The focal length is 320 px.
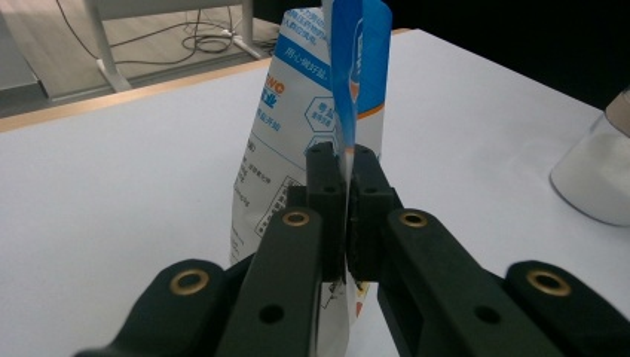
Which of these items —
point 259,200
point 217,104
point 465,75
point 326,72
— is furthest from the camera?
point 465,75

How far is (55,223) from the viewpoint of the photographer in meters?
0.209

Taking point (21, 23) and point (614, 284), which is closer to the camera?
point (614, 284)

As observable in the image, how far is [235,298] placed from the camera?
6.9 cm

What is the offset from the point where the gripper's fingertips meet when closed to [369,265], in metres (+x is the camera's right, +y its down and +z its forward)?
(0.010, 0.028, -0.021)

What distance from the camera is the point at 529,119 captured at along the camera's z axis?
40.4cm

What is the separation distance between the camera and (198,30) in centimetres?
203.7

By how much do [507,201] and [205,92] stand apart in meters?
0.318

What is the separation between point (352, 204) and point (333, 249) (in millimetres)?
13

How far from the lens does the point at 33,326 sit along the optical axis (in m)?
0.167

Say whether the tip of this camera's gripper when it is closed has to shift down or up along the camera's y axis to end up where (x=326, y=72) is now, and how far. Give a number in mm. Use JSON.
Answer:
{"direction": "up", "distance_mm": 35}

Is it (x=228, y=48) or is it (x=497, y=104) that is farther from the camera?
(x=228, y=48)

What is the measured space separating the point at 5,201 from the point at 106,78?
1571mm

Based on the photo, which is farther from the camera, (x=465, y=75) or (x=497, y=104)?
(x=465, y=75)

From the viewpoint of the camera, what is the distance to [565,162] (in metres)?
0.303

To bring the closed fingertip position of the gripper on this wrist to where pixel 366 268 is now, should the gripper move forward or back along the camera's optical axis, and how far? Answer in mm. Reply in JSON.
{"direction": "back", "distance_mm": 20}

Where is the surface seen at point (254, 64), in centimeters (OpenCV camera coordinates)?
(-8.1, -15.4, 43.4)

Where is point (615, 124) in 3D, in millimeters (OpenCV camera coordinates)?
(239, -43, 254)

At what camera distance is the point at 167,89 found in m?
0.349

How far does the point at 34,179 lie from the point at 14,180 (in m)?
0.012

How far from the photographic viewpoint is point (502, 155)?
33.9cm

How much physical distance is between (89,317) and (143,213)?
0.238 feet

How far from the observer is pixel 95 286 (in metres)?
0.186

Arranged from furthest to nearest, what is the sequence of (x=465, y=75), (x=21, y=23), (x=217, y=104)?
1. (x=21, y=23)
2. (x=465, y=75)
3. (x=217, y=104)

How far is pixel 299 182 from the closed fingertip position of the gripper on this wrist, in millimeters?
34

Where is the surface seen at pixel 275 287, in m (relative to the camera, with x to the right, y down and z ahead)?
(-0.007, 0.019, 0.057)

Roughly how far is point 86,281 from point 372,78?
0.195 m
